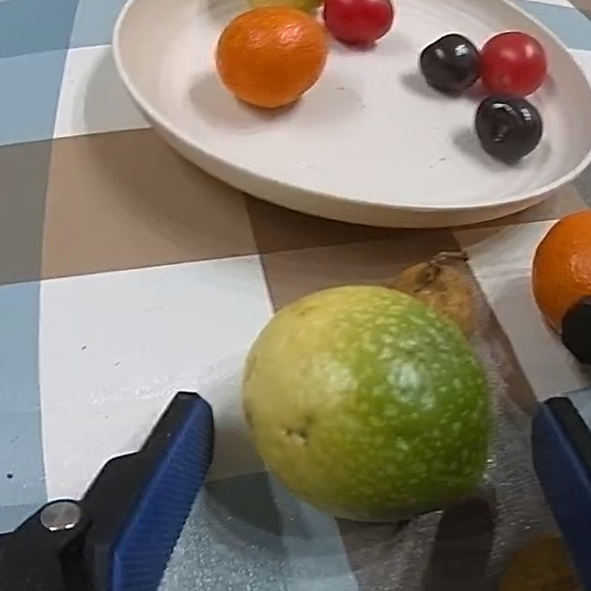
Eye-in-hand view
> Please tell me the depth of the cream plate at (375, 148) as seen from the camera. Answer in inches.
~7.9 inches
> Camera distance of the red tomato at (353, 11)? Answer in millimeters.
~230 millimeters
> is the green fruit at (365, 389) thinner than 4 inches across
Yes
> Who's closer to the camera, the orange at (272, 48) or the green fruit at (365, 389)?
The green fruit
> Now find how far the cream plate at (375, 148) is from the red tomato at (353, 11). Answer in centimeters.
~7.3 centimeters
